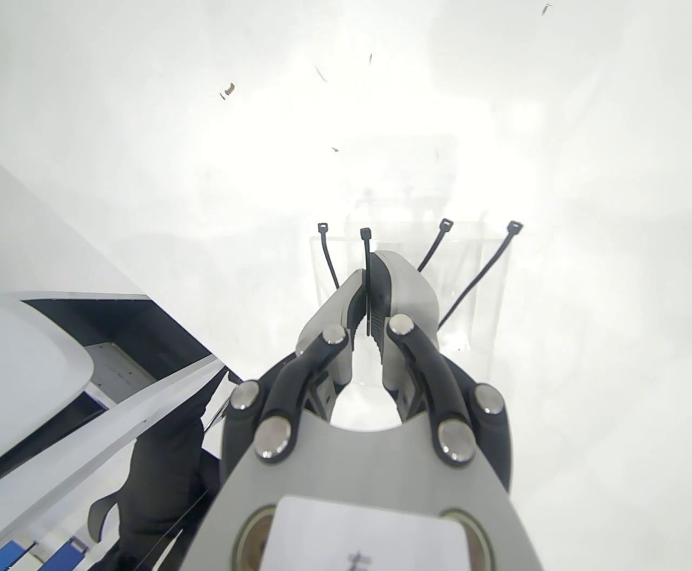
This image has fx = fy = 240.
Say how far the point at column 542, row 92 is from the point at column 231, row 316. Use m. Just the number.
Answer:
0.259
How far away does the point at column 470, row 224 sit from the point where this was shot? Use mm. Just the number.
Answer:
139
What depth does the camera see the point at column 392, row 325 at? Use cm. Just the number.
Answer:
8.8
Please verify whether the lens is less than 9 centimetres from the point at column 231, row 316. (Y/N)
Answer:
N.
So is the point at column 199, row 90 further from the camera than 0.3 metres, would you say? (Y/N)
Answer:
N.
